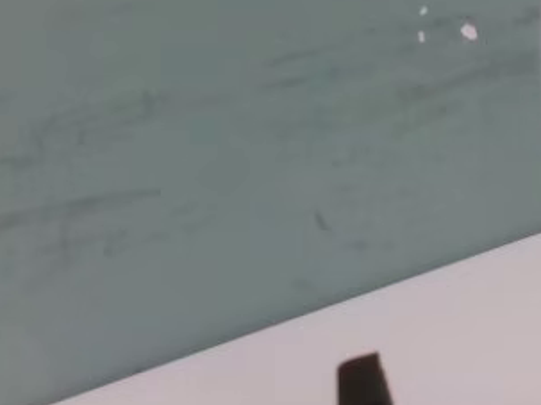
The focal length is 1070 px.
Question: How far is the point at (x=532, y=18) from where the picture was taken? A rough figure will do.
Answer: 57 cm

Question: Checking: how far is the point at (x=106, y=170) from my camera right now? A rough figure will do.
Answer: 56 cm

Question: Work out how far the point at (x=407, y=300) is from the camera's viewpoint. A rough figure will do.
Answer: 57 cm

